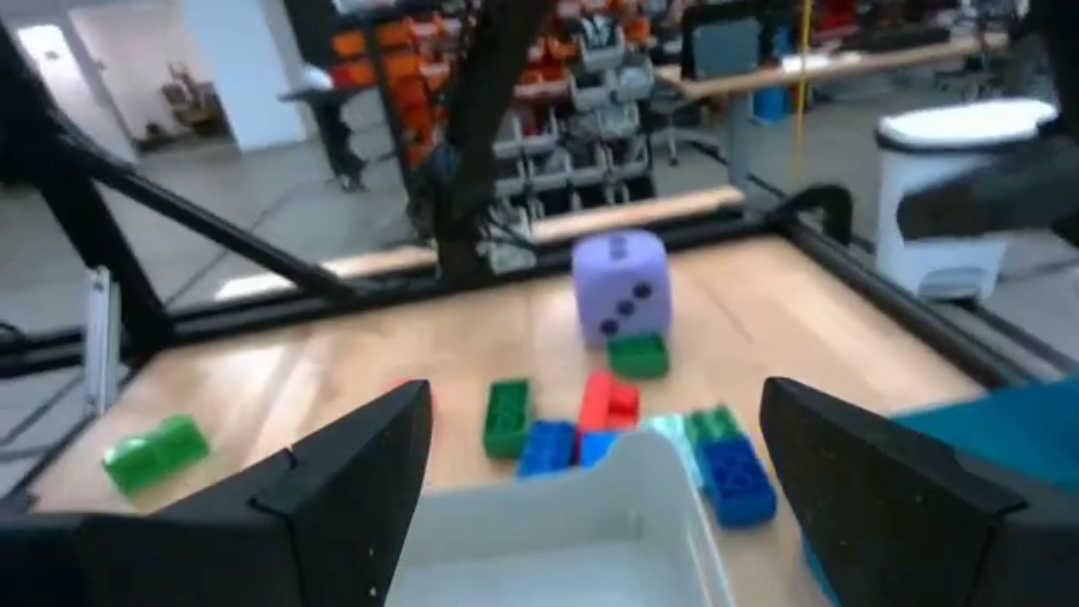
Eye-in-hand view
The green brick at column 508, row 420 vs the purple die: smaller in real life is the green brick.
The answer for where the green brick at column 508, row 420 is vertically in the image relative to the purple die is down.
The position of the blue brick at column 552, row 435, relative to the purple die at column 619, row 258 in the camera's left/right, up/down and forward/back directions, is 5.8 centimetres left, 12.5 centimetres down and 9.3 centimetres back.
